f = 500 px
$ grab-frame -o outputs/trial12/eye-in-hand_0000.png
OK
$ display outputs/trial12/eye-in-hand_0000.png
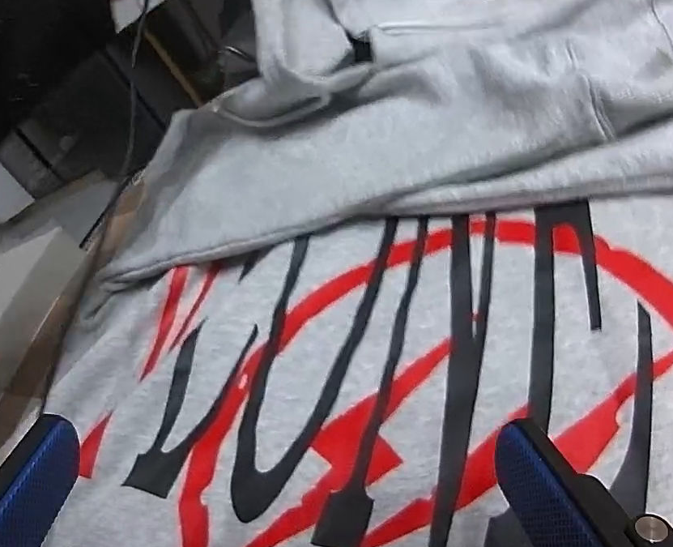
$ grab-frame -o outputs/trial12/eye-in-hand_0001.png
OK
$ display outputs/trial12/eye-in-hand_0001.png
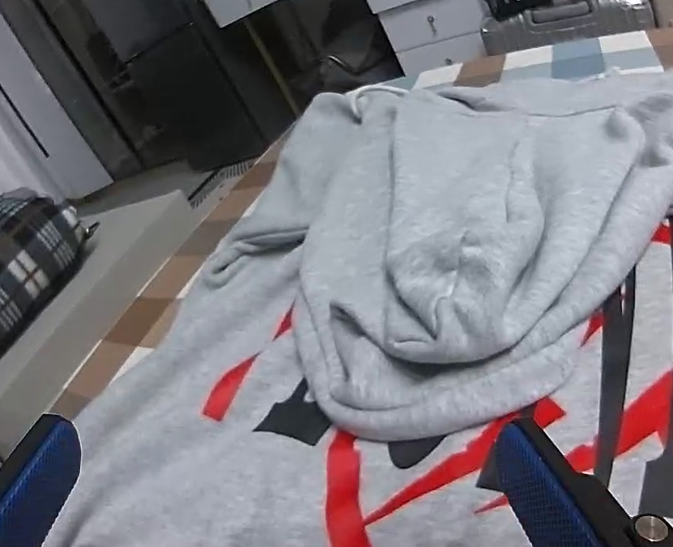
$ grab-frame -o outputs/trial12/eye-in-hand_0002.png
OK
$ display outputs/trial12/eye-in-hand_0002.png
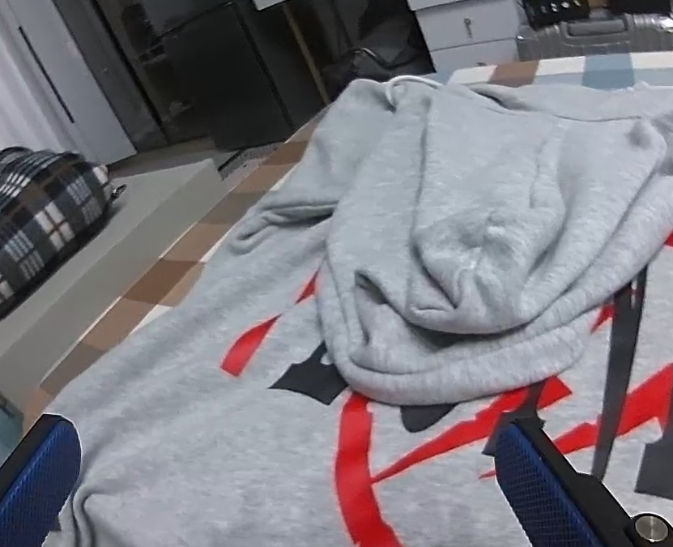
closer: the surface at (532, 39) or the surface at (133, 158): the surface at (532, 39)
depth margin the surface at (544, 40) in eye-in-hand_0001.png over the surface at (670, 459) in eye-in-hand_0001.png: 914 millimeters
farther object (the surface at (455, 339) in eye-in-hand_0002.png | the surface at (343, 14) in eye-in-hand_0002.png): the surface at (343, 14) in eye-in-hand_0002.png
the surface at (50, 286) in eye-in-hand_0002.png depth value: 455 millimeters
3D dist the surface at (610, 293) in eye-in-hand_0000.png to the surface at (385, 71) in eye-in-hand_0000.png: 235 millimeters
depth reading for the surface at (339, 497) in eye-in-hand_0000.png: 196 millimeters
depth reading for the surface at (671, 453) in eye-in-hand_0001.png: 160 millimeters
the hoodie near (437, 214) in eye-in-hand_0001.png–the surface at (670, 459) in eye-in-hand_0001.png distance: 180 millimeters
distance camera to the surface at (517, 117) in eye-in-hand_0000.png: 271 millimeters
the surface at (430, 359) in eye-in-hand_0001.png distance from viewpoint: 229 millimeters
